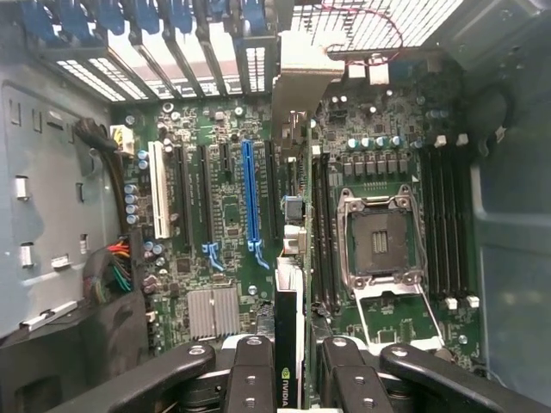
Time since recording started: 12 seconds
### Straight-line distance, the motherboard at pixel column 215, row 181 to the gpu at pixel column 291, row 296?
approx. 8.0 in

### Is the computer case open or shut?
Open

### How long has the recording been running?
12 seconds

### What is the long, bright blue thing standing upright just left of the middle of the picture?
A blue expansion slot

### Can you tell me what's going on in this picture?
A black gripper holds an NVIDIA card edge-on inside an open computer case, above a green circuit board.

